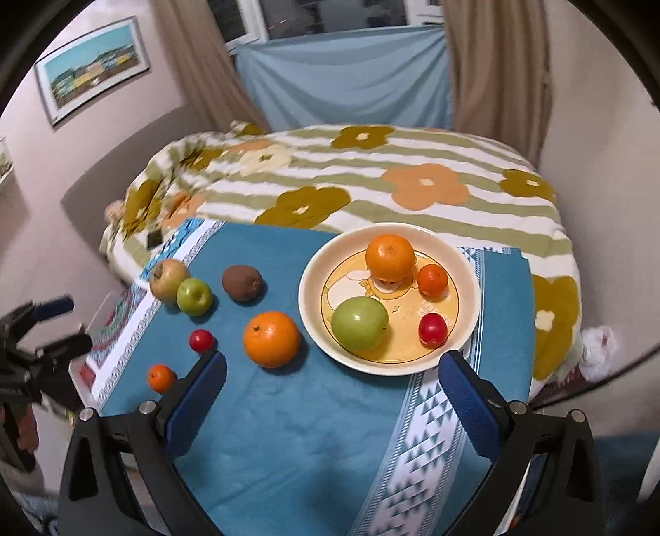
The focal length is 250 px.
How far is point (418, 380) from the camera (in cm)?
23.0
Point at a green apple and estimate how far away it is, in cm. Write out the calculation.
Pixel: (361, 319)
Edges: (331, 328), (388, 319)
Span in the image = sqrt((388 - 331)^2 + (328 - 319)^2) = 58 px
True span ≈ 5.3 cm
Distance = focal length * true span / span in the image = 250 * 5.3 / 58 = 22.8 cm
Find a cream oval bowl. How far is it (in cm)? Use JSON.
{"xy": [351, 243], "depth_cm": 32.9}
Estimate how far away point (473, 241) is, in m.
0.556
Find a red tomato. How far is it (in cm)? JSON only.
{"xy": [200, 339], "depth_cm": 27.6}
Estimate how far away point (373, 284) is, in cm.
30.4
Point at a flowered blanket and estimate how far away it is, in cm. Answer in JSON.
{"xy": [468, 189], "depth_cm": 68.7}
